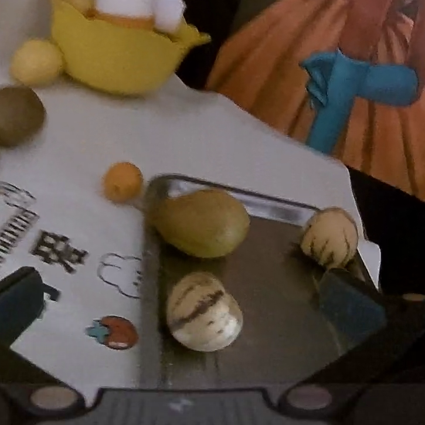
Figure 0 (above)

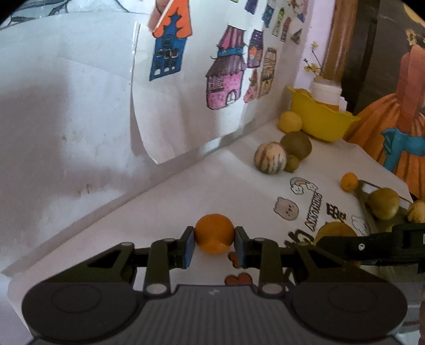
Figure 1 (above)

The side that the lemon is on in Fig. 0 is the left.
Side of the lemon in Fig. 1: right.
